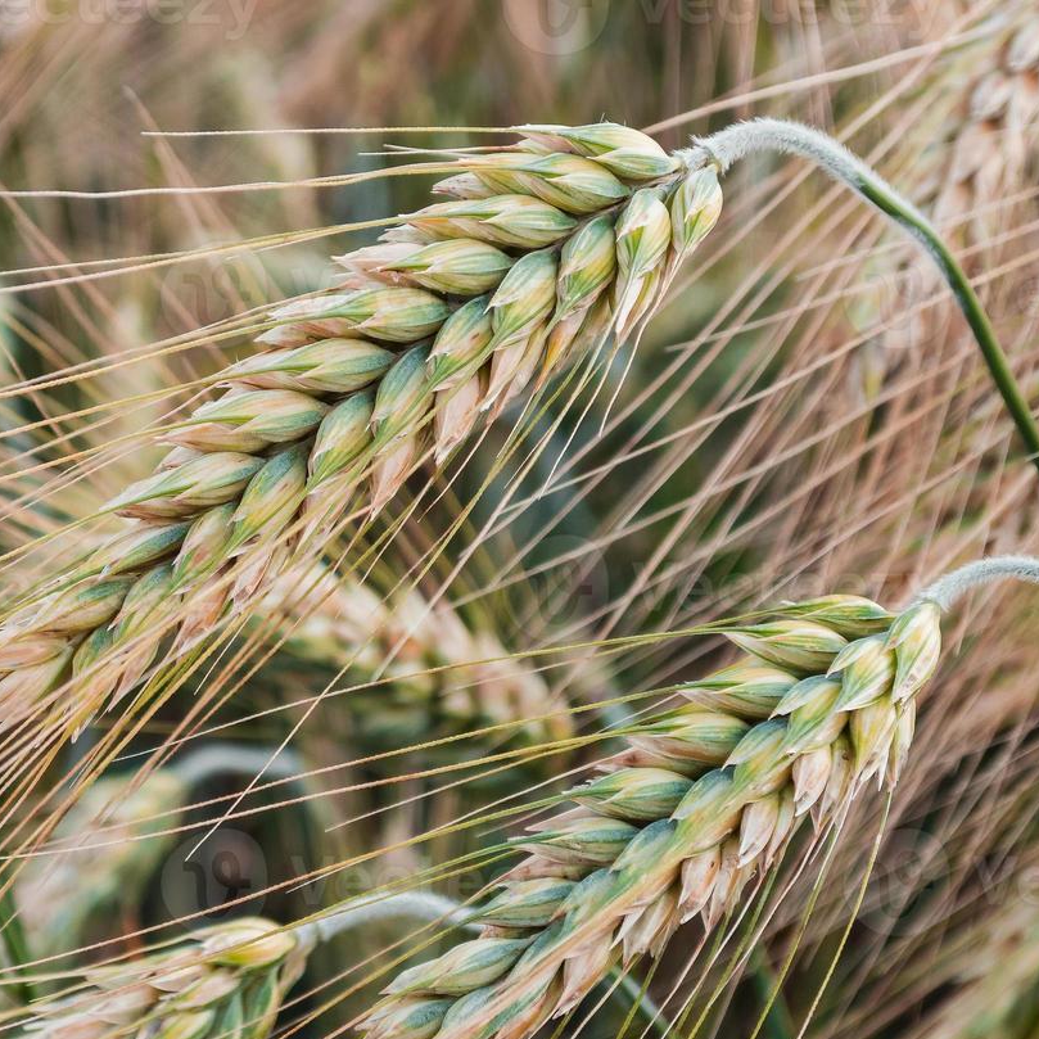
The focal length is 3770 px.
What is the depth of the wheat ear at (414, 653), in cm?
41.8
